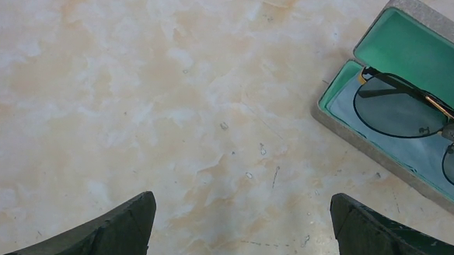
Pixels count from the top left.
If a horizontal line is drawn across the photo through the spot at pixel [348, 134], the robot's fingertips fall below it.
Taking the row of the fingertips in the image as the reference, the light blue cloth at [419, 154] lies above it.
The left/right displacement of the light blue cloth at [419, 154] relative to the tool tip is 15 centimeters right.
